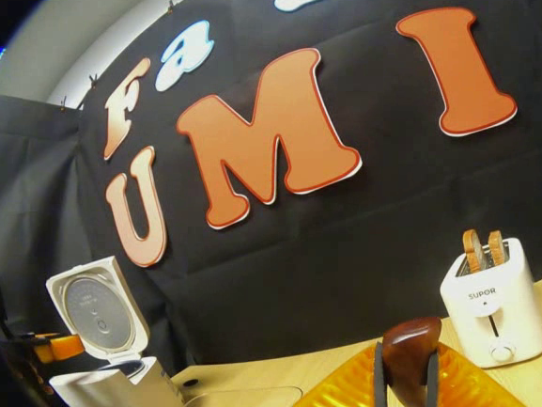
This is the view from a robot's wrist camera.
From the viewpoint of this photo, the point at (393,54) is 19.4 inches away.
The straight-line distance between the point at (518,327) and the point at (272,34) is 31.4 inches.
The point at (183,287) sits 30.4 inches from the camera.
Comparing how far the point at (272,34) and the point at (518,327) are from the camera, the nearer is the point at (518,327).
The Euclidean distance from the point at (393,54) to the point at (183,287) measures 31.1 inches.
